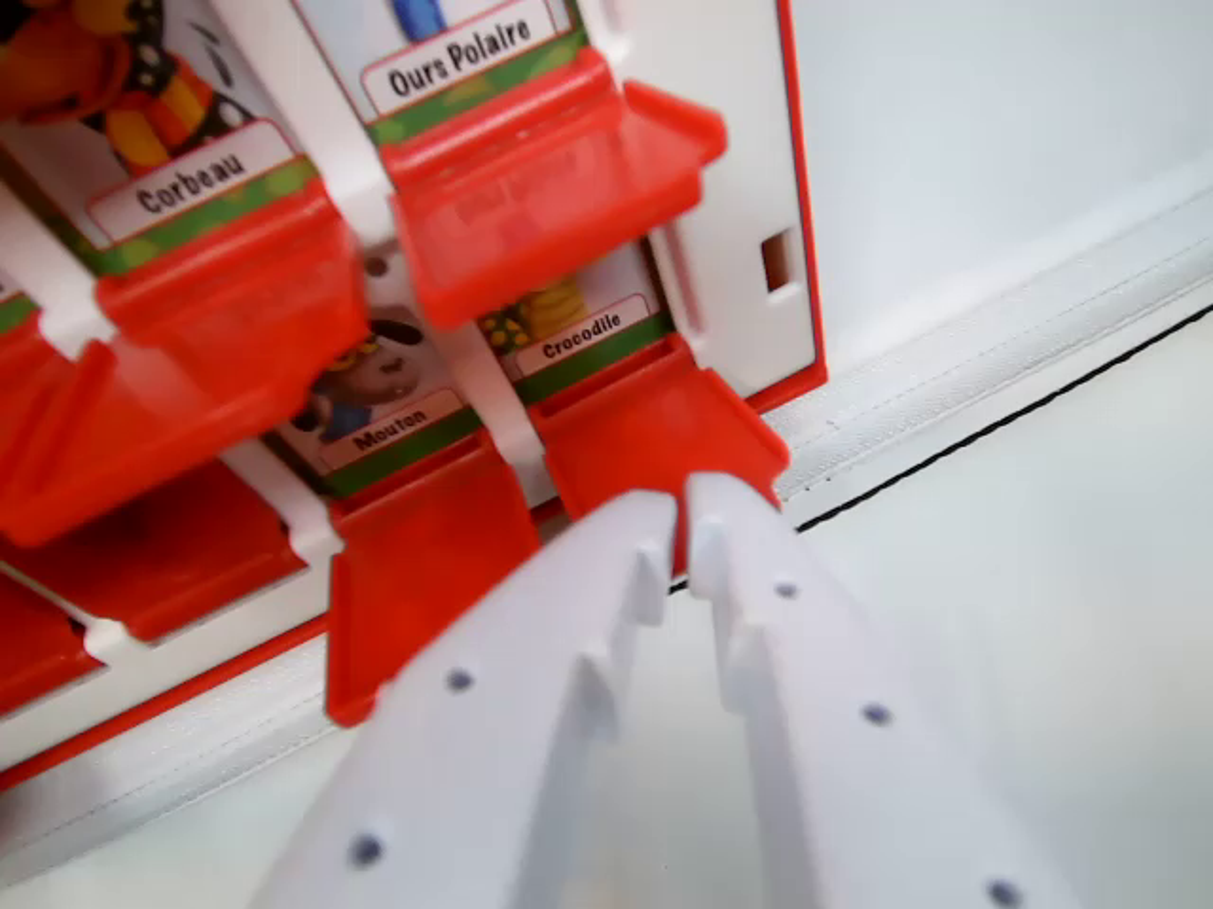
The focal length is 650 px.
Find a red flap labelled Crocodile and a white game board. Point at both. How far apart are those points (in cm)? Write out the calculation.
Red flap labelled Crocodile: at (656, 432), depth ≈ 9.1 cm
White game board: at (730, 190), depth ≈ 8.2 cm
Difference in the image plane ≈ 3.2 cm
Depth difference = 9.1 - 8.2 = 0.9 cm
Distance = √(difference in the image plane² + depth difference²) = √(3.2² + 0.9²) = 3.3 cm
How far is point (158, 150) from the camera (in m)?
0.067
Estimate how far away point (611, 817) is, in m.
0.125
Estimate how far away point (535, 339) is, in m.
0.095
